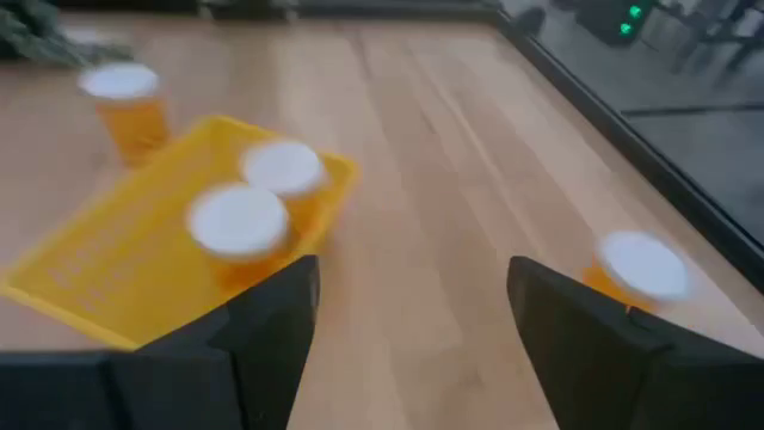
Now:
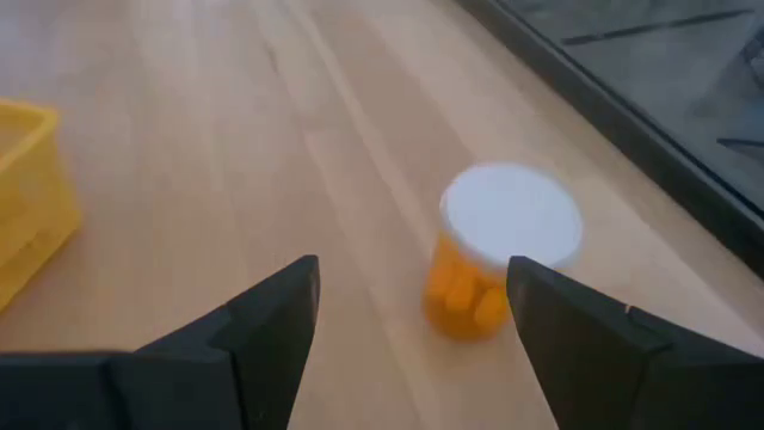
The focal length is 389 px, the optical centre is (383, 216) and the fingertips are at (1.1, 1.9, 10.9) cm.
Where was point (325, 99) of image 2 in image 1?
[472, 163]
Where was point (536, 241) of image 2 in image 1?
[657, 283]
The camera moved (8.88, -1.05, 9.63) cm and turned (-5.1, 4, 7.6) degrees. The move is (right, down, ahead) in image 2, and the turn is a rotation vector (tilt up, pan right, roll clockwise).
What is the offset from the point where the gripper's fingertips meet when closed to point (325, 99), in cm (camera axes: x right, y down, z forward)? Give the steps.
Same point in image 1: (472, 163)
Lens distortion: small
Without the rotation = (472, 163) rotated by (5.1, -4, -7.6) degrees = (435, 119)
Disparity in x = 435 - 325 = 110 px
Pixels from centre = 435 - 383 = 52 px
Depth = (focal length * move right - pixels from centre * move ahead) / disparity = (389 * 8.88 - 52 * 9.63) / 110 = (3454.32 - 500.76) / 110 = 2953.56 / 110 = 26.9 cm
Right of the camera = (x - centre x) * depth / focal length = (325 - 383) * 26.9 / 389 = -4.0 cm
Down from the camera = (y - centre y) * depth / focal length = (99 - 216) * 26.9 / 389 = -8.1 cm
Offset = (right, down, depth) - fingertips = (-4.0, -8.1, 26.9) - (1.1, 1.9, 10.9) = (-5.1, -10.0, 16.0) cm
Is that point where the fingertips would close? no
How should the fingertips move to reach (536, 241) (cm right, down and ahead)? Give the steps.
Same point in image 1: (657, 283)
Lens distortion: small
Without the rotation = (657, 283) rotated by (5.1, -4, -7.6) degrees = (620, 213)
Disparity in x = 620 - 536 = 84 px
Pixels from centre = 620 - 383 = 237 px
Depth = (focal length * move right - pixels from centre * move ahead) / disparity = (389 * 8.88 - 237 * 9.63) / 84 = (3454.32 - 2282.31) / 84 = 1172.01 / 84 = 14.0 cm
Right of the camera = (x - centre x) * depth / focal length = (536 - 383) * 14.0 / 389 = 5.5 cm
Down from the camera = (y - centre y) * depth / focal length = (241 - 216) * 14.0 / 389 = 0.9 cm
Offset = (right, down, depth) - fingertips = (5.5, 0.9, 14.0) - (1.1, 1.9, 10.9) = (4.4, -1.0, 3.1) cm
Is that point where the fingertips would close? no
